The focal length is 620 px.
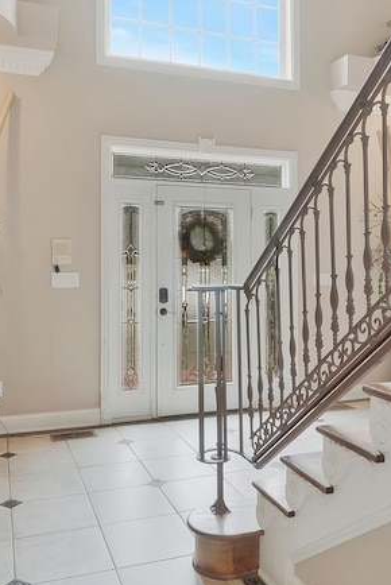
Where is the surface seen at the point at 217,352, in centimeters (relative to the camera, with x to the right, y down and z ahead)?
(12, 29, 338)

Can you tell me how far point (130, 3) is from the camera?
5704 mm

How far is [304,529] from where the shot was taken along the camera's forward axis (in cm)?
271

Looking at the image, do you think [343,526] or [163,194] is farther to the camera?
[163,194]

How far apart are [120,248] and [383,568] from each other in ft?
13.1

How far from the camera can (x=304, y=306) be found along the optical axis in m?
2.88

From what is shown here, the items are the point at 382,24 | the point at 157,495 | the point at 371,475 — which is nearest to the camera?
the point at 371,475

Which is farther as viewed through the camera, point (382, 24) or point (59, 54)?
point (382, 24)

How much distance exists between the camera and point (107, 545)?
3550 millimetres

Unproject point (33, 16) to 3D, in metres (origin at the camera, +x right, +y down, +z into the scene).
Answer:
(-1.40, -2.35, 4.98)

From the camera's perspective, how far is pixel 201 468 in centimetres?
463

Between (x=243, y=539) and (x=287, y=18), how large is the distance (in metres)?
5.09

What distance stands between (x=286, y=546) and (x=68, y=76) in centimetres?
418

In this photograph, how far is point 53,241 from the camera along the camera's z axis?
216 inches

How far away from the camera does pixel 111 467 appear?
4729 mm

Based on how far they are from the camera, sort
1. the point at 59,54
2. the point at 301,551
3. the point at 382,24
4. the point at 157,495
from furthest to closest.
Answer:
the point at 382,24 → the point at 59,54 → the point at 157,495 → the point at 301,551

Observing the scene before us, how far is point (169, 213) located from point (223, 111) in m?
1.15

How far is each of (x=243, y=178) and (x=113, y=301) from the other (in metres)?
1.76

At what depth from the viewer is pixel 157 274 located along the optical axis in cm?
590

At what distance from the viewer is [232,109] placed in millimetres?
5944

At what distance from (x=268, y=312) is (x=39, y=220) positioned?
9.37 ft

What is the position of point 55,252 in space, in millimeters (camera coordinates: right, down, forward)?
(-1220, -376, 5494)

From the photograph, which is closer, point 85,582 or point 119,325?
point 85,582
